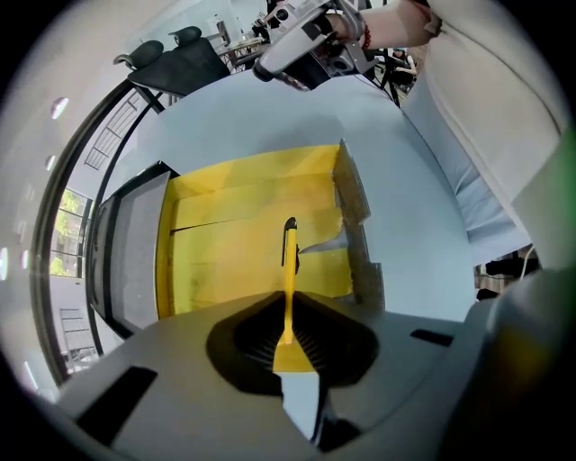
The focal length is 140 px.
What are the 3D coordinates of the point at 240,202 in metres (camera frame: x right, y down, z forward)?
(-0.059, -0.033, 0.164)

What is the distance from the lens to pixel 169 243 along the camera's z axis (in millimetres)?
162

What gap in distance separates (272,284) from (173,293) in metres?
0.146

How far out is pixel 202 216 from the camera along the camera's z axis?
16.6 centimetres

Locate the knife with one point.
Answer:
(289,269)

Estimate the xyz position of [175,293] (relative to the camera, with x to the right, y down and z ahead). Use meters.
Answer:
(-0.153, 0.091, 0.145)

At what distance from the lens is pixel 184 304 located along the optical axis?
140 mm

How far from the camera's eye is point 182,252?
157mm

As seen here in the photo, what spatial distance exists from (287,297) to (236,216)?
11.2 cm

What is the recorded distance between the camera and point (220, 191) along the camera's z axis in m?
0.170

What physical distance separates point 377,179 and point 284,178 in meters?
0.135

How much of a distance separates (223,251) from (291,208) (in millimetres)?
96

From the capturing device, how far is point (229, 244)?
0.507ft

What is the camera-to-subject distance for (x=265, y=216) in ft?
0.517

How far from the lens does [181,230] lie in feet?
0.541
